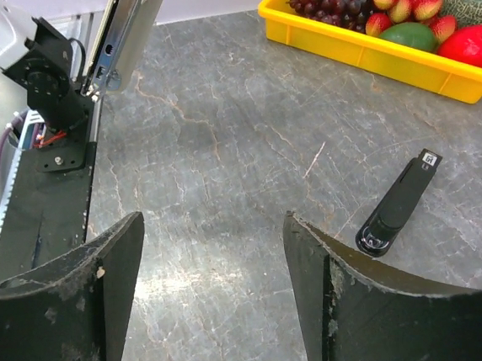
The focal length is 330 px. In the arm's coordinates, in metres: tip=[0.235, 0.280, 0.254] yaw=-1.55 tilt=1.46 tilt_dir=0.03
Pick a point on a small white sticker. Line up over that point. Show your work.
Small white sticker: at (430, 158)
Going straight down, the gripper lands at: (232, 320)
Offset right in the picture ≈ 0.243 m
Offset up in the picture ≈ 0.164 m
Picture right, in the arm's axes = (cos(yaw), sin(yaw)) = (cos(-1.55), sin(-1.55)) = (0.021, -1.000)
Picture up, in the arm's axes = (-sin(yaw), cos(yaw)) = (1.000, 0.021)
Move = offset right × picture right + offset up × picture up = 0.243 × (0.021, -1.000) + 0.164 × (1.000, 0.021) = (0.169, -0.240) m
Target = tip + move = (0.235, 0.280) + (0.169, -0.240) = (0.404, 0.040) m
Distance to move = √(0.169² + (-0.240)²) = 0.294 m
Lined up already (within 0.02 m)? 0.294 ≥ 0.02, so no
